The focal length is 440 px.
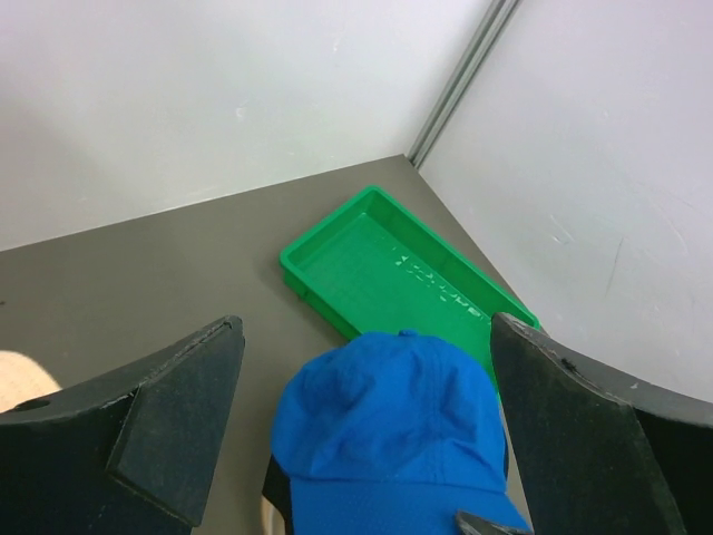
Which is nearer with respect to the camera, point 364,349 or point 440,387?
point 440,387

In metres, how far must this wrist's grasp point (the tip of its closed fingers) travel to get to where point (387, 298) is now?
0.567

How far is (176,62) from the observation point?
1.589 ft

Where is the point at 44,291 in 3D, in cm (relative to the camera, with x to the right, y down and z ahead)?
(-40.6, 3.0, 54.8)

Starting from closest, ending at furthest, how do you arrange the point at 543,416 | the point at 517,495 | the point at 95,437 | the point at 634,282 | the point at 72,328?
the point at 95,437
the point at 543,416
the point at 72,328
the point at 517,495
the point at 634,282

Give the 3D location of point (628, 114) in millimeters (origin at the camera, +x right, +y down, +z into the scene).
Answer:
(380, -219, 613)

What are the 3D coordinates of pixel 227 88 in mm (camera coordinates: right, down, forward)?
(-171, -229, 551)

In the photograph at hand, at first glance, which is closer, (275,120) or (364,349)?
(364,349)

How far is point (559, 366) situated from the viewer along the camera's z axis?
0.096 metres

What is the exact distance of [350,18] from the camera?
0.567 m

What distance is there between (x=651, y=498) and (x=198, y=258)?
2.126ft

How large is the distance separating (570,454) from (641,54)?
2.224 feet

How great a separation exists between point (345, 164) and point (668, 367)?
0.650m

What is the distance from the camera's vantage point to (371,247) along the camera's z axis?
2.504 feet

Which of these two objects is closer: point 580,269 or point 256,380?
point 256,380

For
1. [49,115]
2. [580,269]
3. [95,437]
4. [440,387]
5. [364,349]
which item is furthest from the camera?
[580,269]

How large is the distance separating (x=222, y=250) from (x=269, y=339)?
0.528 feet

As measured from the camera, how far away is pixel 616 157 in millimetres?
644

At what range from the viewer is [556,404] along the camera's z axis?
3.79 inches

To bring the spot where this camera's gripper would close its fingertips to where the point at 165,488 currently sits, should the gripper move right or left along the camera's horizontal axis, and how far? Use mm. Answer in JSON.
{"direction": "left", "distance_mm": 44}

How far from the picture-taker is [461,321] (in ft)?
2.422

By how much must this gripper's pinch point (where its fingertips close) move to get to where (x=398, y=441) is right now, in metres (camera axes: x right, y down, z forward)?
(0.023, 0.096, 0.139)

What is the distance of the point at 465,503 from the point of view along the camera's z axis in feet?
0.808

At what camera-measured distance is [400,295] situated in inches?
28.55

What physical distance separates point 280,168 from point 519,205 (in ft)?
1.439

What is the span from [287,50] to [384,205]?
30.3 centimetres

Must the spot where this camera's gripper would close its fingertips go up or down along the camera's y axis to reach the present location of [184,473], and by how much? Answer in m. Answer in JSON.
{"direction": "down", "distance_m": 0.030}
